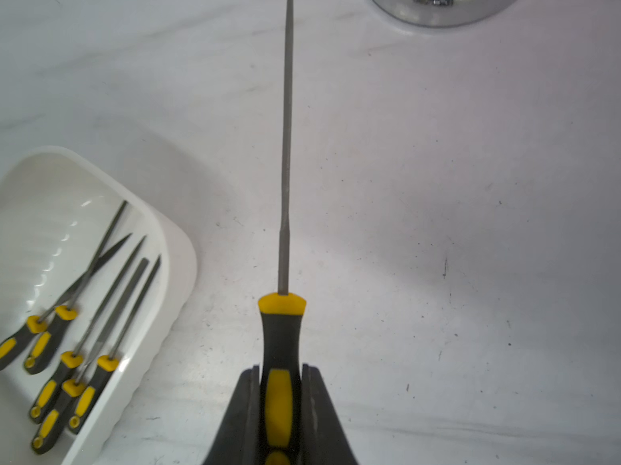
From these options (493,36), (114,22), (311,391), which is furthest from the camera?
(114,22)

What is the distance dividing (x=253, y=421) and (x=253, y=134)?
223 mm

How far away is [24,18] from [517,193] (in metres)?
0.543

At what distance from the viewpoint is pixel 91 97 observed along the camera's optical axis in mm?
259

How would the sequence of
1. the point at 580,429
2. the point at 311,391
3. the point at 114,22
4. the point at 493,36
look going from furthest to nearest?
the point at 114,22
the point at 493,36
the point at 580,429
the point at 311,391

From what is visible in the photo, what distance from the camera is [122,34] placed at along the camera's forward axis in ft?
0.873

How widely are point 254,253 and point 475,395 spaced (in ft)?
0.620

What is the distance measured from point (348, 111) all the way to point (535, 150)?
144 mm

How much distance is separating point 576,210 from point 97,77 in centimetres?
44.2

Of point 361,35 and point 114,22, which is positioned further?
point 114,22

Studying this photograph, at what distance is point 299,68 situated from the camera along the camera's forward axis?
0.806 ft

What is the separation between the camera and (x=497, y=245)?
21.6 cm

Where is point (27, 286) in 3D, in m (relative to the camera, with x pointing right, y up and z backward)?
(-0.275, -0.049, -0.232)

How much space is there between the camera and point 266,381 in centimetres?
7.9

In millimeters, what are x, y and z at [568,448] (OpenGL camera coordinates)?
(168, -133, -197)

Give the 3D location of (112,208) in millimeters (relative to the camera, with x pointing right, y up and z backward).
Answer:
(-191, 21, -239)

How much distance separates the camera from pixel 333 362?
0.212 m

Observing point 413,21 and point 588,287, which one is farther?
point 413,21

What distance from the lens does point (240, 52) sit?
0.827 feet

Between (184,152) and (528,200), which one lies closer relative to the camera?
(528,200)

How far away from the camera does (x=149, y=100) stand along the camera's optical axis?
25.3 cm

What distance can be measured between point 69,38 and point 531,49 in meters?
0.451

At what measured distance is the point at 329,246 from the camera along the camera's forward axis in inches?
8.78
